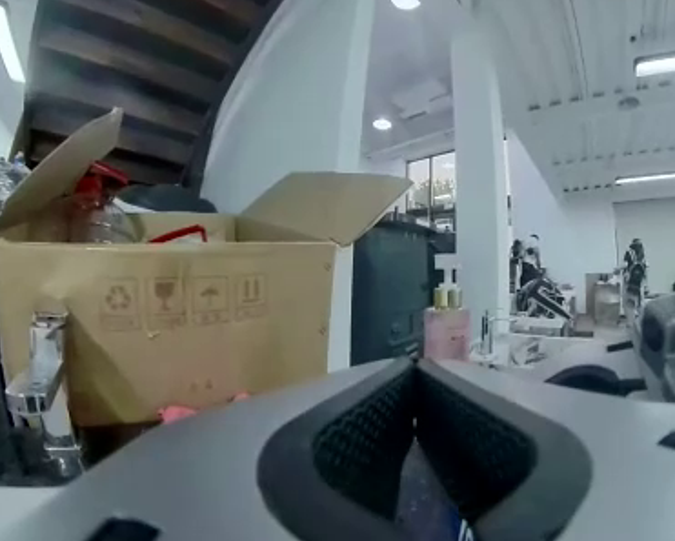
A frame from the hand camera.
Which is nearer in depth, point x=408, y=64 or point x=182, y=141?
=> point x=182, y=141
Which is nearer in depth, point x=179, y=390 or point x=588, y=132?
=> point x=179, y=390
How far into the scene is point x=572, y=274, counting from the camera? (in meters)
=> about 4.21 meters
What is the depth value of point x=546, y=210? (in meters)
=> about 4.48 meters
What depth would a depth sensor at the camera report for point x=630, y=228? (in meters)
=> about 3.32 meters
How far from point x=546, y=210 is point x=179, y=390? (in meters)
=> about 6.21 meters
